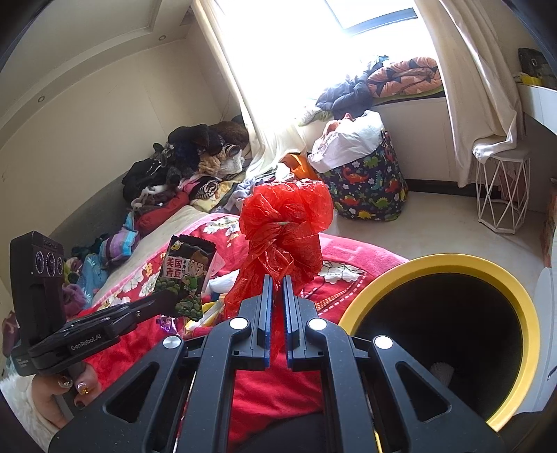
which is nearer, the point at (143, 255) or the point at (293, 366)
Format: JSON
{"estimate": "point at (293, 366)"}
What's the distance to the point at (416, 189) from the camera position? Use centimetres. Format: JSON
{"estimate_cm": 124.1}
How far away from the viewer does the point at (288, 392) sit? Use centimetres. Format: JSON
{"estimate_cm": 21.0}
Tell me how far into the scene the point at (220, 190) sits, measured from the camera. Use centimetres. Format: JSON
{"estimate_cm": 177.2}
